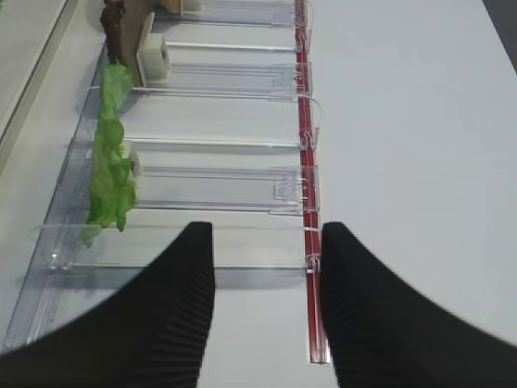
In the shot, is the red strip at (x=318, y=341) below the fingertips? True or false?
True
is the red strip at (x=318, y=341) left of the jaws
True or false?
False
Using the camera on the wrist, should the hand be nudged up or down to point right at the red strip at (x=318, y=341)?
Down
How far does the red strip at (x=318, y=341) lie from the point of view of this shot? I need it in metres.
Approximately 0.274 meters
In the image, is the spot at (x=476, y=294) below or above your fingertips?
Below
